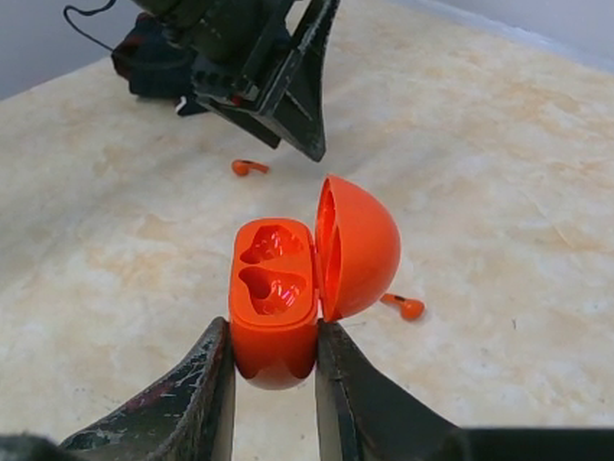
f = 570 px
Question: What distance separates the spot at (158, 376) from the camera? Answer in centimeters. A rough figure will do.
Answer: 35

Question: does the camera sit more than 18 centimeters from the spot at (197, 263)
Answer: yes

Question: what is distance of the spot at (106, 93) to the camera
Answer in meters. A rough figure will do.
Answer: 0.63

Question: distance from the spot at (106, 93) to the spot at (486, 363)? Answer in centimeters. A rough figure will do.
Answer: 50

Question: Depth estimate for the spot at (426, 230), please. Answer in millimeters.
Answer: 432

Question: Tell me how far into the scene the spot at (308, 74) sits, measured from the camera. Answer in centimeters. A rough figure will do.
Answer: 42

